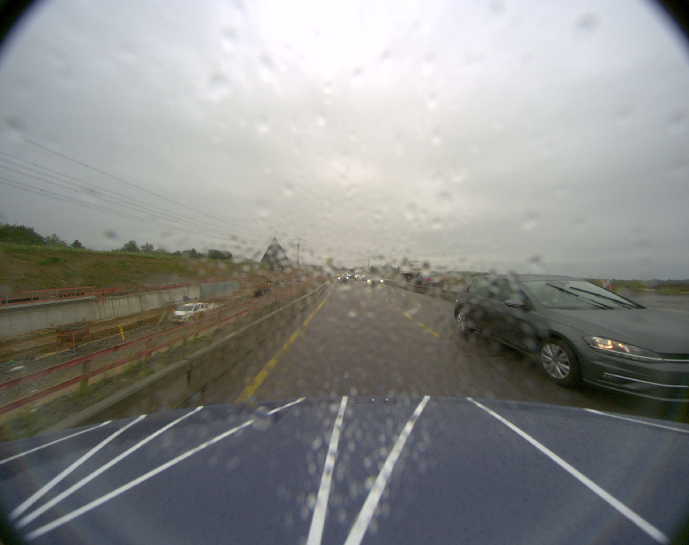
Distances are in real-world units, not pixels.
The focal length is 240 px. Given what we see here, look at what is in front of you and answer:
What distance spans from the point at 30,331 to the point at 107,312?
23.6ft

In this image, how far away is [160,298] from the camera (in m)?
38.2

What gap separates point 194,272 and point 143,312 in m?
20.6

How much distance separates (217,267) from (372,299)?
213 ft

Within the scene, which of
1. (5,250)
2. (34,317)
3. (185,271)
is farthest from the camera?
(185,271)

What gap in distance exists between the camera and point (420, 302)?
43.0 feet

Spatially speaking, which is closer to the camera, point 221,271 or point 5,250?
point 5,250

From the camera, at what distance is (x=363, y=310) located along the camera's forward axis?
10.8m

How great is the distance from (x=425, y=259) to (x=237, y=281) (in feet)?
166

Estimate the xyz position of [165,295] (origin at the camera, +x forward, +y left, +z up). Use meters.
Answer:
(39.31, 29.33, -3.34)

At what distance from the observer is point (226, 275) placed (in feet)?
216

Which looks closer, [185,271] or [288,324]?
[288,324]

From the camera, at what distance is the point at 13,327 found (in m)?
21.6

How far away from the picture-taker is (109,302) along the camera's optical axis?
30.3m

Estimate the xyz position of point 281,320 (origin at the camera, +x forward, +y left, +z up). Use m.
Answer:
(7.30, 1.96, -1.36)

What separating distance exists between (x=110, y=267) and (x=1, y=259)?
10699 millimetres

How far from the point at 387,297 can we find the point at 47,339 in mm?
26970

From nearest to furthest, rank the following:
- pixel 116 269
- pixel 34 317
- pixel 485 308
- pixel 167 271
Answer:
pixel 485 308, pixel 34 317, pixel 116 269, pixel 167 271

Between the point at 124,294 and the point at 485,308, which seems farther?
the point at 124,294

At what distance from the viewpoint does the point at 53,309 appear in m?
24.6

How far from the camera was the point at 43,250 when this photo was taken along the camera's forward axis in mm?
31436

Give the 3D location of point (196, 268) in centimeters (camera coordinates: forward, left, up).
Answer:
(5703, 3519, 157)

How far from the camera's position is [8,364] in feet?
48.4
